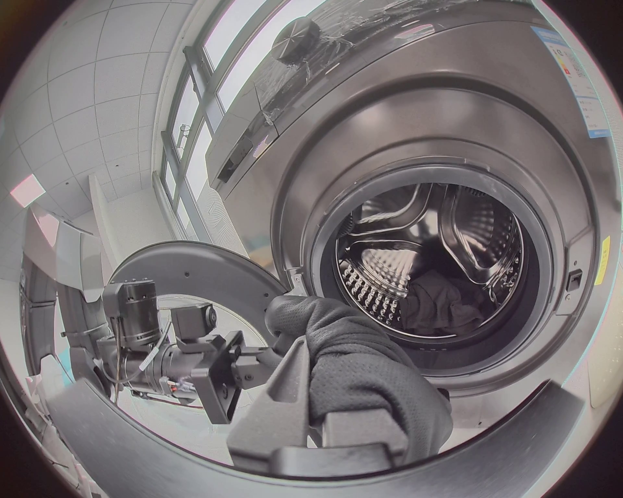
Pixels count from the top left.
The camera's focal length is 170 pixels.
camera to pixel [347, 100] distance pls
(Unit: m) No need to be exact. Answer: 0.12 m
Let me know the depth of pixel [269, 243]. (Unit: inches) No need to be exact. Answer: 11 in
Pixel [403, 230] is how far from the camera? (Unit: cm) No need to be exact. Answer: 41 cm
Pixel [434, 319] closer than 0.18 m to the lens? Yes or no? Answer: No
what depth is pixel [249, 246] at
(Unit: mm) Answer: 324 mm
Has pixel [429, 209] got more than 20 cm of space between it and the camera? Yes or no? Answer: Yes
